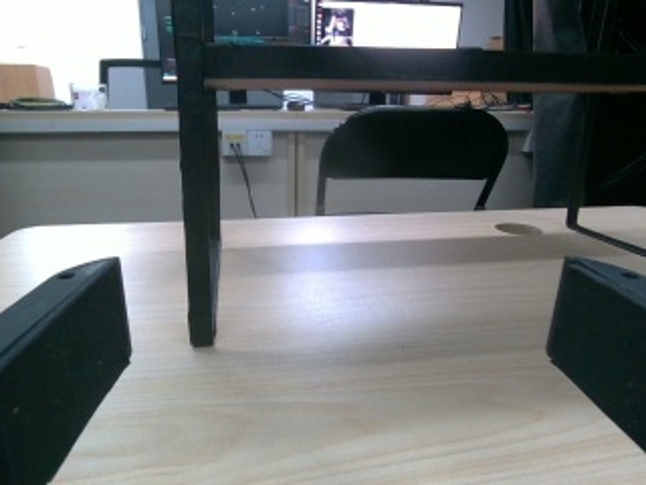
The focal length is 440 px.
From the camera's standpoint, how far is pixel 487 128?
0.991 m

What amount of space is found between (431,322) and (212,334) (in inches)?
5.70

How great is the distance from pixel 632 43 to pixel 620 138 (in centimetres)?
27.1

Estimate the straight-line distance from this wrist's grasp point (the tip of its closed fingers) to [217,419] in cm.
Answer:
12.9

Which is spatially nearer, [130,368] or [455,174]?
[130,368]

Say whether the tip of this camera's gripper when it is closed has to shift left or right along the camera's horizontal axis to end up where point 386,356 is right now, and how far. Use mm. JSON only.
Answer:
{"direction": "right", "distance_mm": 35}

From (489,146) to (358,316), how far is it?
0.830m

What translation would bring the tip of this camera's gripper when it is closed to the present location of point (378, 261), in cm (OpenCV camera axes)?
(4.9, 1.0, 30.2)

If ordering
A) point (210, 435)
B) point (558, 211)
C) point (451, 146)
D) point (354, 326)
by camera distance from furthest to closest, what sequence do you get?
point (451, 146)
point (558, 211)
point (354, 326)
point (210, 435)

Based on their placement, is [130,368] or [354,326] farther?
[354,326]

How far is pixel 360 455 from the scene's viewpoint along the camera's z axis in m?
0.186

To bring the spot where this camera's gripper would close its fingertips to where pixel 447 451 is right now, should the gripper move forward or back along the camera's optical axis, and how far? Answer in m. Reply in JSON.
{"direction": "forward", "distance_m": 0.076}

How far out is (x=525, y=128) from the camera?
1527 millimetres

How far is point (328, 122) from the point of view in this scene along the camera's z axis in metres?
1.439

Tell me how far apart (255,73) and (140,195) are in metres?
1.169

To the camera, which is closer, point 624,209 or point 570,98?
point 624,209

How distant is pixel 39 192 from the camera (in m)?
1.247

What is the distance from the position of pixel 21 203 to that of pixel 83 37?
9.315ft

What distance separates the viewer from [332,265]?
1.316 ft

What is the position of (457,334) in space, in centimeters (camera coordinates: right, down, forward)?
(8.5, 5.9, 28.7)

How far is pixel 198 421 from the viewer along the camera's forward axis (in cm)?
20.2

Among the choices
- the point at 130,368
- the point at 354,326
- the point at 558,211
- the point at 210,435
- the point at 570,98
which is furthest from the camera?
the point at 570,98

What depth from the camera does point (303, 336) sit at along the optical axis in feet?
0.916

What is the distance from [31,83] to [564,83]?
3927 millimetres

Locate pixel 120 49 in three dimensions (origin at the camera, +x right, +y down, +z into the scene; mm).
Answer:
(-1652, -1569, 3457)

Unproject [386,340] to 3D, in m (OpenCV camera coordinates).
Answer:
(0.039, 0.061, 0.277)

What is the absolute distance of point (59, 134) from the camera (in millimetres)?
1212
